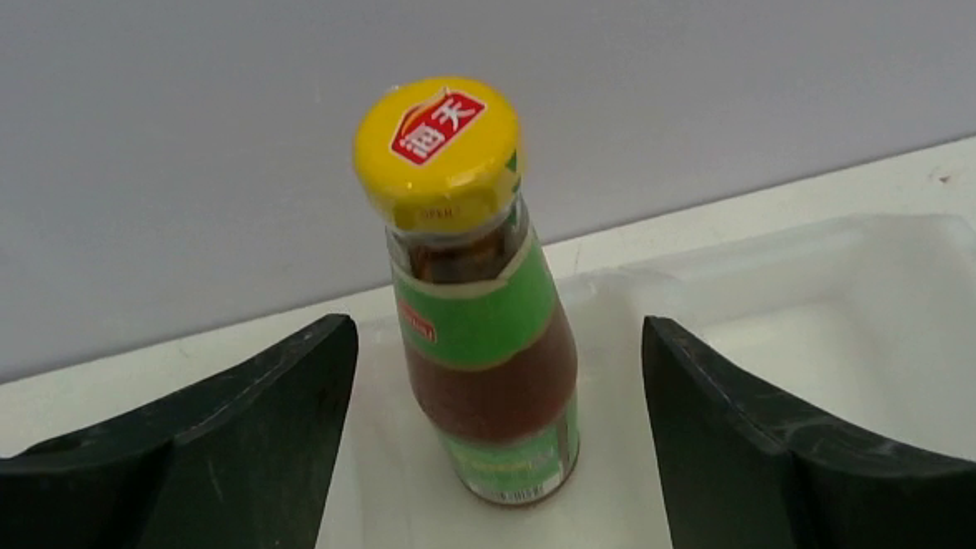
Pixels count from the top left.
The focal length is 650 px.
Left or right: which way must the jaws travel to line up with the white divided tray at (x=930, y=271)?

It's right for the white divided tray at (x=930, y=271).

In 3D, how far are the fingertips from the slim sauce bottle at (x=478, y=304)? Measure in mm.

It measures 10 mm.

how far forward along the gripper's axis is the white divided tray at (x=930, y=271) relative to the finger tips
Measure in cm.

About 7.3 cm.

